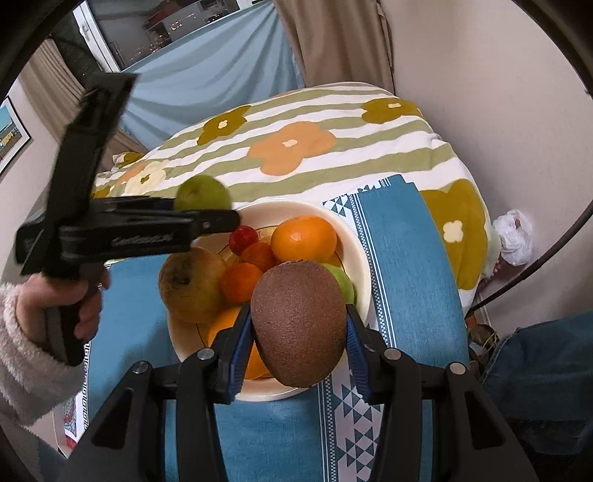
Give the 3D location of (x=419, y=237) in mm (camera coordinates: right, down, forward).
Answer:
(124, -17, 206)

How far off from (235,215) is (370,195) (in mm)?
158

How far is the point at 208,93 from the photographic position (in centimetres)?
107.5

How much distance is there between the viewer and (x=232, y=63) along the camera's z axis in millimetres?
949

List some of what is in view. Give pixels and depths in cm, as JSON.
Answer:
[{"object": "fuzzy brown kiwi", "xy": [299, 322], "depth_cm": 9.6}]

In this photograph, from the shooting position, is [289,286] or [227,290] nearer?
[289,286]

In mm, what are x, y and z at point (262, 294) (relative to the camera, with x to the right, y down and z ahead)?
(-17, 19, 108)

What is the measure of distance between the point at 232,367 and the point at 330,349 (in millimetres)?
45

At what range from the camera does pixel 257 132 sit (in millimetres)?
773

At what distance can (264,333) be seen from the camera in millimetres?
100

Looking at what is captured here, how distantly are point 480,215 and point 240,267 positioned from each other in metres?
0.50

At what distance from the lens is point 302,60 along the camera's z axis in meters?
0.91

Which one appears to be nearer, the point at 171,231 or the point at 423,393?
the point at 423,393

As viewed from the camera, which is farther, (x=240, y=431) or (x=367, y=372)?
(x=240, y=431)

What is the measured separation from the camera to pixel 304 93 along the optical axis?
840mm

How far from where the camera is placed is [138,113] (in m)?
1.03

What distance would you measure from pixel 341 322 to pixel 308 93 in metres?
1.05

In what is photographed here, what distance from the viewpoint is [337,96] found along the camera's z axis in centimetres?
78.5
